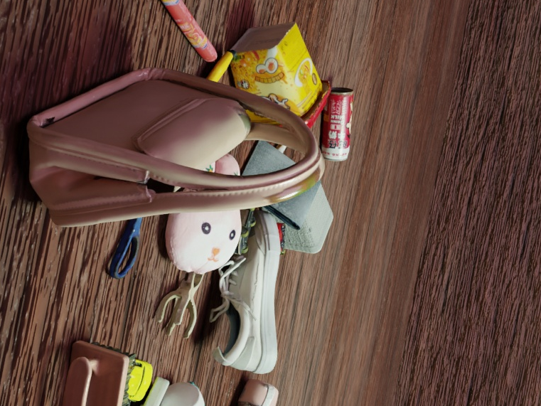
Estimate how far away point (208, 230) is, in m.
0.783
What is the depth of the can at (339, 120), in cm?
124.2
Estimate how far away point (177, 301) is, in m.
0.816
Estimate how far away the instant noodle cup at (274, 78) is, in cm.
87.8
